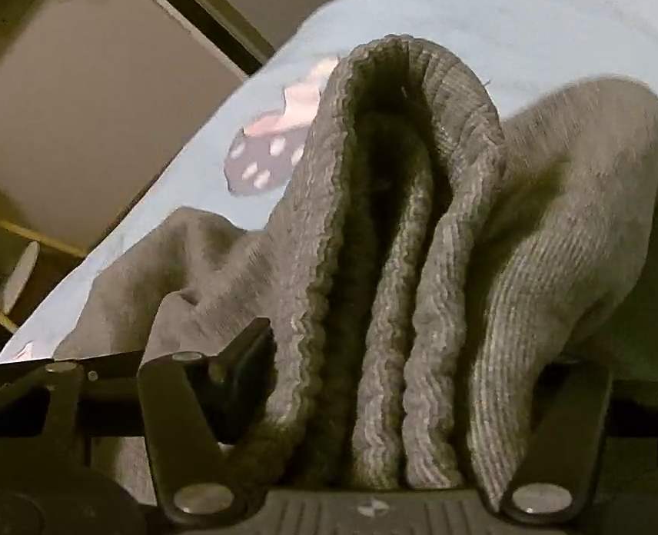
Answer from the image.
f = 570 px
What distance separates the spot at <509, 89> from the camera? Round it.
About 28 cm.
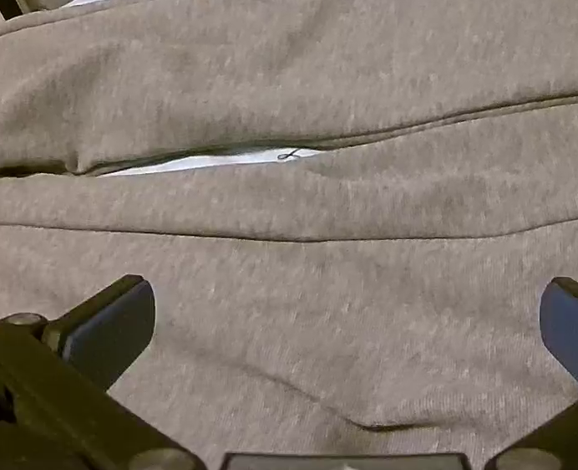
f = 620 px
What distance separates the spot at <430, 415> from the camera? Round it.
About 24 cm.
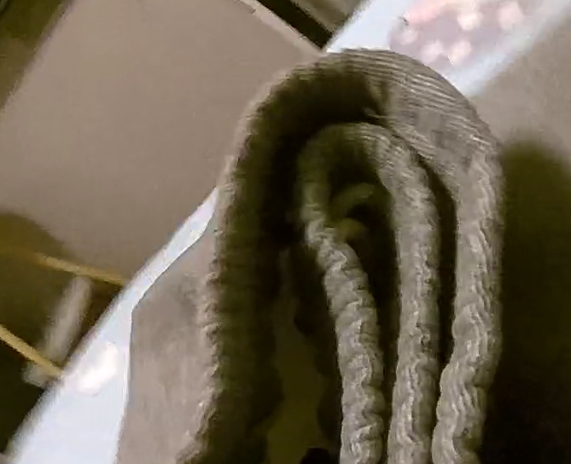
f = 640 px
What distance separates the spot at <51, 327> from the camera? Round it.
About 192 cm.
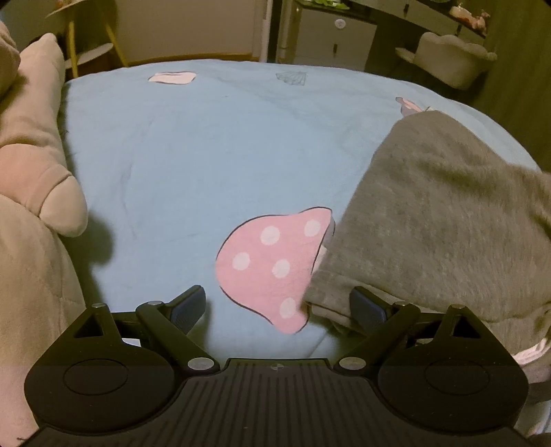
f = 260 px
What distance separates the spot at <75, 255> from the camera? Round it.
About 16 cm.
